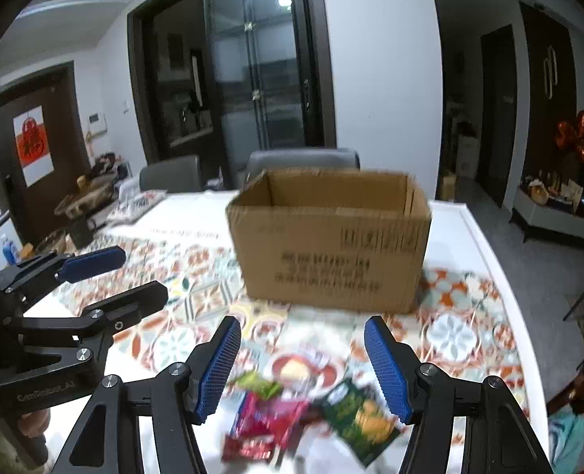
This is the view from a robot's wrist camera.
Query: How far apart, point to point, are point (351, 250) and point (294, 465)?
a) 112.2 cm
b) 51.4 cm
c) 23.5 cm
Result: c
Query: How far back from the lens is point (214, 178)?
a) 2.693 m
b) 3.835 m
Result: a
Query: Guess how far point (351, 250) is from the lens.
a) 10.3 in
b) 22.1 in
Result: a
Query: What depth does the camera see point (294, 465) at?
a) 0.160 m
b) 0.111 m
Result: a
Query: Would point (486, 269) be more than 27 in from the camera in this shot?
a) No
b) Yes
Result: a
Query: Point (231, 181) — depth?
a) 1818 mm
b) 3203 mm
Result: a
